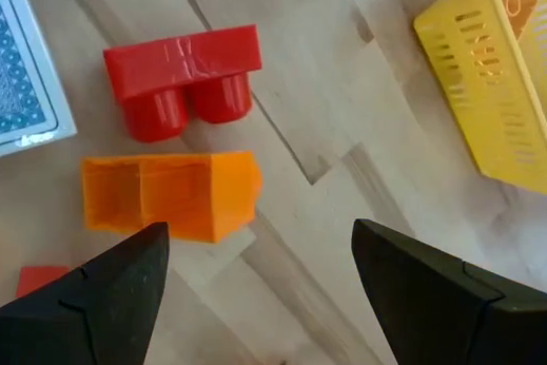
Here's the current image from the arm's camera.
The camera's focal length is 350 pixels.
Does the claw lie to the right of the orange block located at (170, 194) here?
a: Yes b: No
a: Yes
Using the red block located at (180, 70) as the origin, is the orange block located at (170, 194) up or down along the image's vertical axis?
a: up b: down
b: down
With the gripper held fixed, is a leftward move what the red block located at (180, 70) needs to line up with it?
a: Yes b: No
b: No
